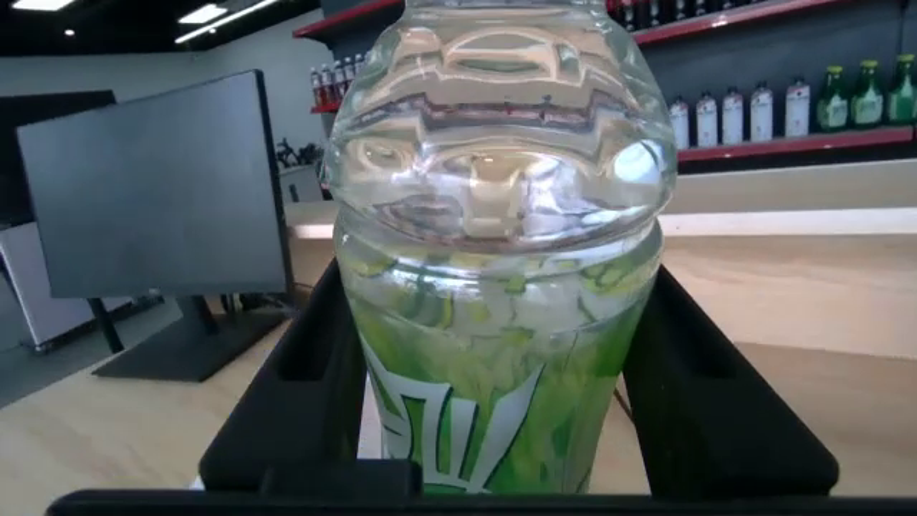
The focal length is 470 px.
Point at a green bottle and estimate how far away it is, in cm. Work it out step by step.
Location: (833, 109)
Edges: (832, 66), (832, 131)
Size in the image = 131 - 66 = 65 px
Physical size: about 20.5 cm
Distance = focal length * physical size / size in the image = 470 * 20.5 / 65 = 148.2 cm
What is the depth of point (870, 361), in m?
0.428
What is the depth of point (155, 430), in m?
0.555
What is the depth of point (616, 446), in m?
0.392
